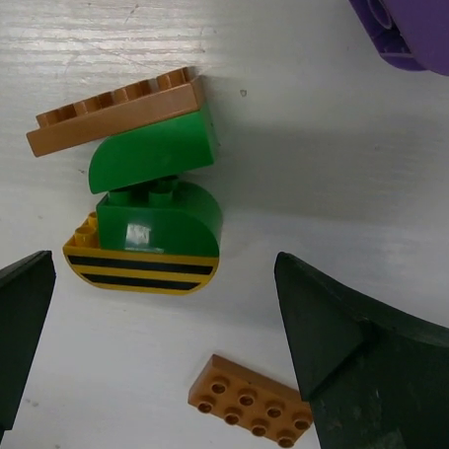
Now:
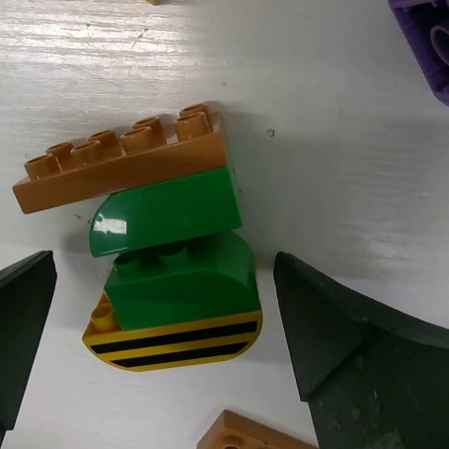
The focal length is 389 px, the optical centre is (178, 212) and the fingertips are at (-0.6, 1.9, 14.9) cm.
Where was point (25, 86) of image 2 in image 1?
[38, 57]
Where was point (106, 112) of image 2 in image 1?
[104, 77]
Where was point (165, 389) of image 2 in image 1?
[151, 325]
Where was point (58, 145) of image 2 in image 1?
[65, 106]
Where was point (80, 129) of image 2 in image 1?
[83, 93]
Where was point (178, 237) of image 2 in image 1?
[160, 174]
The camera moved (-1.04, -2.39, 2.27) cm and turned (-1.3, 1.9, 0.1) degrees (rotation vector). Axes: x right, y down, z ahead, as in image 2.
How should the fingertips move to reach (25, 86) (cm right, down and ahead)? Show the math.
Match in image 1: (38, 57)
Lens distortion: small
With the camera's turn undone = (38, 57) rotated by (1.3, -1.9, -0.1) degrees = (22, 45)
Shift in y = 45 − 86 = -41 px
Pixels from centre = 45 − 212 = -167 px
Depth = (focal length × move down − pixels from centre × move ahead) / shift = (389 × (-2.39) − (-167) × 2.27) / (-41) = (-929.71 − (-379.09)) / (-41) = -550.62 / (-41) = 13.4 cm
Right of the camera = (x − centre x) × depth / focal length = (25 − 178) × 13.4 / 389 = -5.3 cm
Down from the camera = (y − centre y) × depth / focal length = (86 − 212) × 13.4 / 389 = -4.3 cm
Offset = (right, down, depth) − fingertips = (-5.3, -4.3, 13.4) − (-0.6, 1.9, 14.9) = (-4.7, -6.2, -1.5) cm
Between the fingers? no
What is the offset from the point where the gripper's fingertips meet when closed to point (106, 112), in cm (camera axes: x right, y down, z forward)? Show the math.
Match in image 1: (104, 77)
Lens distortion: small
With the camera's turn undone = (104, 77) rotated by (1.3, -1.9, -0.1) degrees = (90, 66)
Shift in y = 66 − 112 = -46 px
Pixels from centre = 66 − 212 = -146 px
Depth = (focal length × move down − pixels from centre × move ahead) / shift = (389 × (-2.39) − (-146) × 2.27) / (-46) = (-929.71 − (-331.42)) / (-46) = -598.29 / (-46) = 13.0 cm
Right of the camera = (x − centre x) × depth / focal length = (106 − 178) × 13.0 / 389 = -2.4 cm
Down from the camera = (y − centre y) × depth / focal length = (112 − 212) × 13.0 / 389 = -3.3 cm
Offset = (right, down, depth) − fingertips = (-2.4, -3.3, 13.0) − (-0.6, 1.9, 14.9) = (-1.8, -5.2, -1.9) cm
Between the fingers? no
